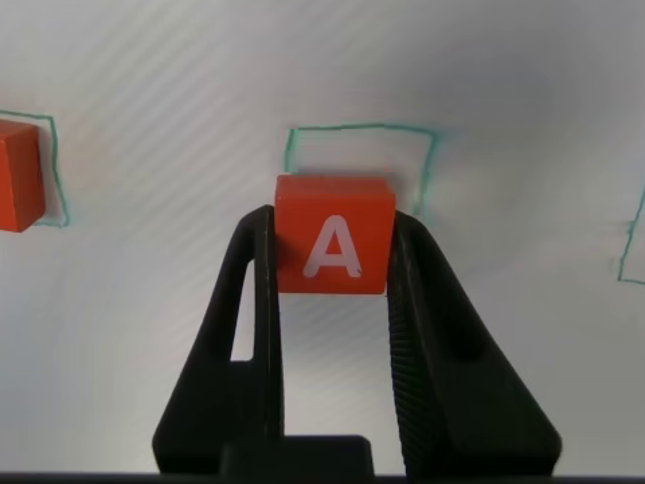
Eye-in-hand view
Looking through the camera, the point at (174, 105) is about 11.9 centimeters away.
From the camera's viewpoint, the closer of the point at (567, 260) and the block near (333, 234) is the block near (333, 234).
The camera is separated from the point at (4, 191) by 11.5 centimeters.
Of the point at (288, 145) and the point at (397, 293), the one sitting further away is the point at (288, 145).
As the crow flies, the point at (567, 260) to the point at (4, 191) is 17.3 centimeters.
The real-world distance between the block near (333, 234) and the point at (397, 293) is approximately 2.2 centimeters.
